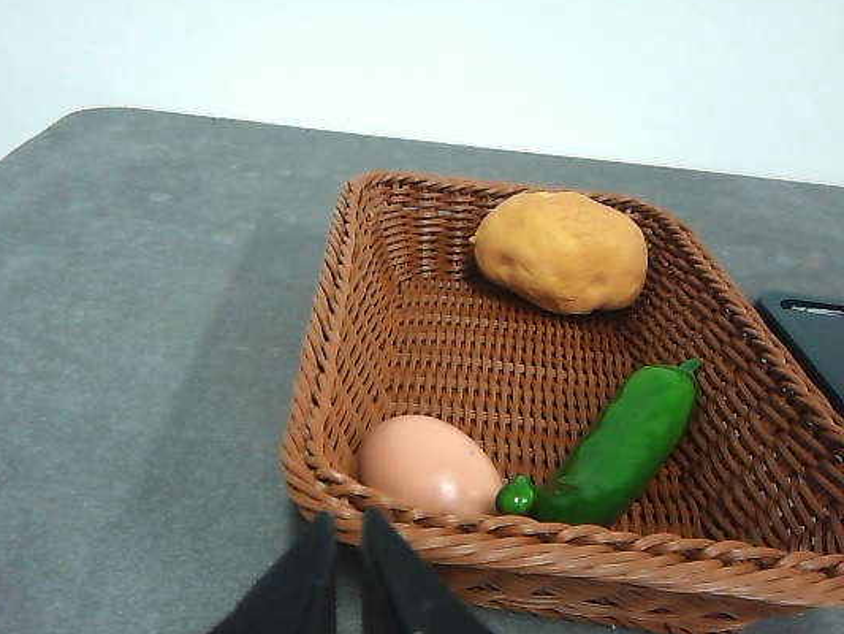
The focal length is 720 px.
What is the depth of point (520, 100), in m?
0.684
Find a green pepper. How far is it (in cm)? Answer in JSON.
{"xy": [615, 444], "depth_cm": 27.5}
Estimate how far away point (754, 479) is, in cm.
27.0
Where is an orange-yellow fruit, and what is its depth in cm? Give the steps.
Pixel: (559, 252)
Edges: (488, 213), (640, 290)
Apparent size = sqrt((640 - 488)^2 + (290 - 213)^2) = 170 px
Actual size ≈ 9.1 cm
Distance from the camera = focal length * actual size / apparent size = 720 * 9.1 / 170 = 38.5 cm
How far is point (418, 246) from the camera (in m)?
0.435
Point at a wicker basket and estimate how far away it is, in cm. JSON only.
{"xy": [353, 343], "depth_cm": 30.1}
